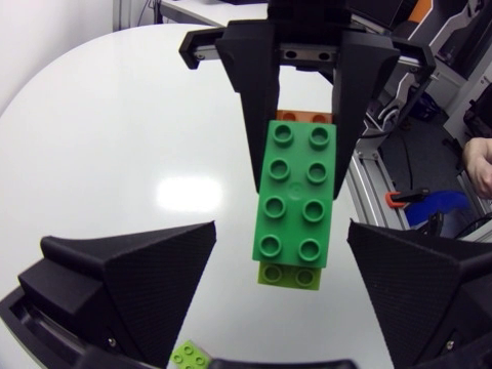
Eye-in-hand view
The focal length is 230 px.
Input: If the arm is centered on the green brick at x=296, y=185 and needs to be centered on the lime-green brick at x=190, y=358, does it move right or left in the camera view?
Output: left
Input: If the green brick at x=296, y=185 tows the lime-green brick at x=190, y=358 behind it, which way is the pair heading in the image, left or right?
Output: right
